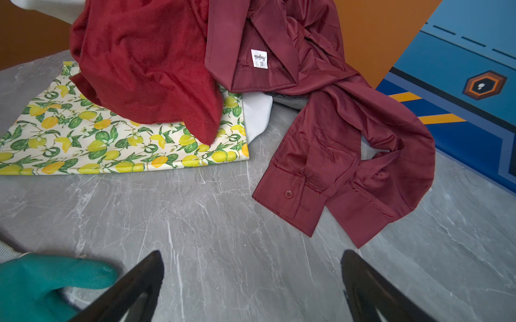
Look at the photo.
**Question:** To put the teal glove at the image centre by sliding the object itself, should it move right or left?
[1] right
[2] left
**Answer:** 1

**Question:** Suppose a sheet of paper hides the photo's left half. Would most of the teal glove be hidden?
[1] no
[2] yes
**Answer:** 2

